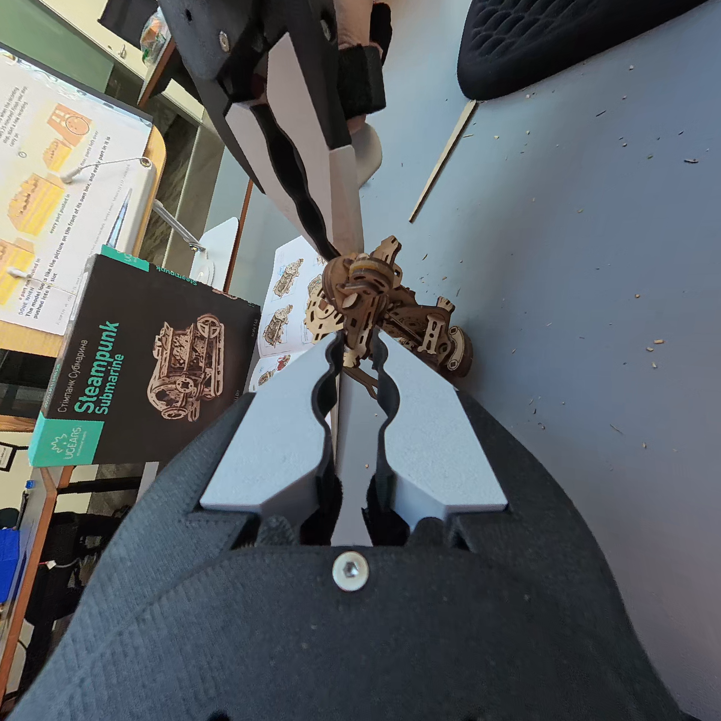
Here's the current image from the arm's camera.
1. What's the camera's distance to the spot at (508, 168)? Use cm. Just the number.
21.8
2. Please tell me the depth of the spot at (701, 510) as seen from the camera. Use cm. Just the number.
12.9
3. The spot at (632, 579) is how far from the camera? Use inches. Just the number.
5.4
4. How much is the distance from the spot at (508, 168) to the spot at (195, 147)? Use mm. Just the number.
4872
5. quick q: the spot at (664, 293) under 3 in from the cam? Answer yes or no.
no
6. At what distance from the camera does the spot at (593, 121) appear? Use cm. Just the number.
18.9
